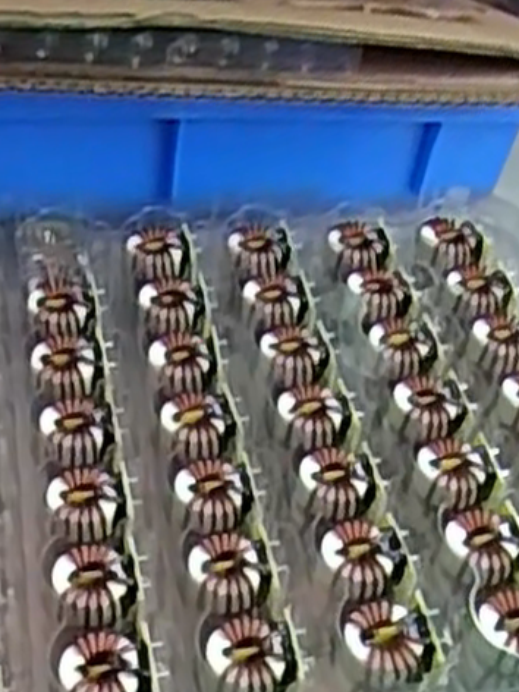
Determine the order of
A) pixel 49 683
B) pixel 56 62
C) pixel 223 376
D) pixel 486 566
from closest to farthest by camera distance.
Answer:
pixel 49 683 < pixel 486 566 < pixel 223 376 < pixel 56 62

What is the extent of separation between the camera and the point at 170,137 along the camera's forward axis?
0.51 metres

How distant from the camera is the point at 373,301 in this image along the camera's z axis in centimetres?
44.3

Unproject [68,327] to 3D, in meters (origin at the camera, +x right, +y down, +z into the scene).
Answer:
(-0.070, -0.006, 0.412)

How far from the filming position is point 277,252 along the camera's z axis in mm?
466

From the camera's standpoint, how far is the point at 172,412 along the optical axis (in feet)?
1.26

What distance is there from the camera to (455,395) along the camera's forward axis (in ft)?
1.34

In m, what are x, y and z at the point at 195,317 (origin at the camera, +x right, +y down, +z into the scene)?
(-0.024, -0.010, 0.426)

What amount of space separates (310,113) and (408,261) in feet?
0.29

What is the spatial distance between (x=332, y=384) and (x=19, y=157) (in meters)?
0.18

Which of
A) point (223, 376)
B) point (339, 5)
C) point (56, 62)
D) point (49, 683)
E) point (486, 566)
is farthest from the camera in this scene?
point (339, 5)

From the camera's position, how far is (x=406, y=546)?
34.8 centimetres

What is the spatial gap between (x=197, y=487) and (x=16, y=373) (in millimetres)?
82

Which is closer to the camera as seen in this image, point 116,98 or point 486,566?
point 486,566

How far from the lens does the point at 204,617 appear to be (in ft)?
1.05

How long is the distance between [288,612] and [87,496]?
0.07 meters

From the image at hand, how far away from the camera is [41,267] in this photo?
452 millimetres

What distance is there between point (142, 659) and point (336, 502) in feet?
0.28

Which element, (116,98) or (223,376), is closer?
(223,376)

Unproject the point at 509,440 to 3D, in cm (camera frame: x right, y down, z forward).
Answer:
(8.6, 3.3, 39.3)

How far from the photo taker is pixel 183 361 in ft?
1.33

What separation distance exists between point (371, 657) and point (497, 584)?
5.2 centimetres

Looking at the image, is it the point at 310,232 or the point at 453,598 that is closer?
the point at 453,598
